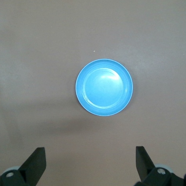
dist the plate at pixel (104, 87) to pixel (170, 22) ... 319 mm
pixel (178, 119) camera depth ... 538 mm
viewer distance to the plate at pixel (104, 87) ... 542 mm
depth at pixel (93, 126) ... 565 mm
